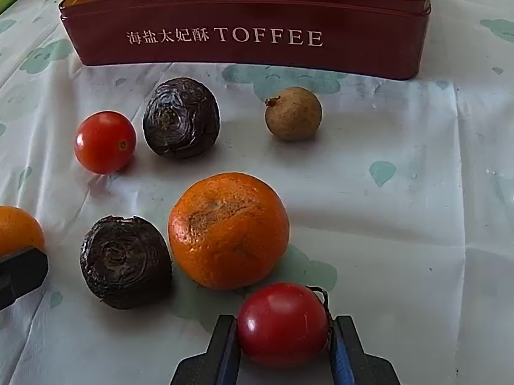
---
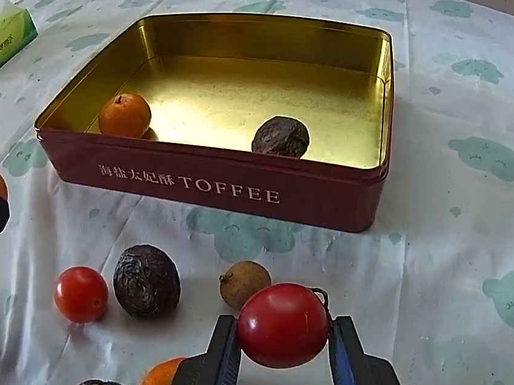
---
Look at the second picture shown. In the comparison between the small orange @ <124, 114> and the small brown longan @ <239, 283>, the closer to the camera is the small brown longan.
